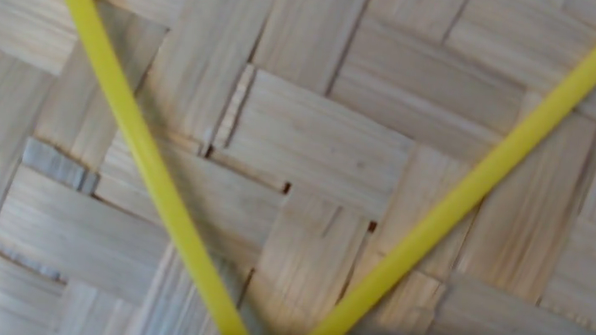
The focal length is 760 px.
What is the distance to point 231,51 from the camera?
11.6 cm

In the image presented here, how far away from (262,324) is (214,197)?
21mm

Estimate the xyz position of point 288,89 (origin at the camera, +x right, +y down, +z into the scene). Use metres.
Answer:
(-0.001, -0.012, 0.115)

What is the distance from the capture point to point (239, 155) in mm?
116

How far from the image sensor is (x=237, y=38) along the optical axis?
4.55 inches

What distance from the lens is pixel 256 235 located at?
117 mm

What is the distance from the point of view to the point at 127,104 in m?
0.11

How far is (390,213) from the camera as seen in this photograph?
0.378 ft

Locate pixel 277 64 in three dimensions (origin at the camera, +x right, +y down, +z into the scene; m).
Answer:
(-0.003, -0.015, 0.115)

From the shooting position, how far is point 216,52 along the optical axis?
116 mm

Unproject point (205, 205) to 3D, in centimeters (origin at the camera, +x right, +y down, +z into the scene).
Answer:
(-1.4, 0.6, 11.6)

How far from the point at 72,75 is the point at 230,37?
0.082 feet

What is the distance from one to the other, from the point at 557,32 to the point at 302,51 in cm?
3.6

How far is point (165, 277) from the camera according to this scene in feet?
0.38

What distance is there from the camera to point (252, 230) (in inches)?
4.60

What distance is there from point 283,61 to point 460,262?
40 millimetres

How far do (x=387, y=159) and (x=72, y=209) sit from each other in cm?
4.9

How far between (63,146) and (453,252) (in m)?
0.06
